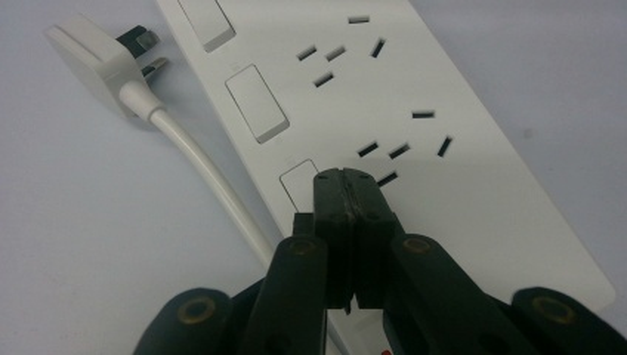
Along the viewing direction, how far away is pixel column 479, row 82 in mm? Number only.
137
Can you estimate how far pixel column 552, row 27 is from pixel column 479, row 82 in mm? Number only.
38
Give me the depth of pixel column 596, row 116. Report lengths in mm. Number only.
129
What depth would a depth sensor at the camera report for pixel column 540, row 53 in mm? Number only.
135
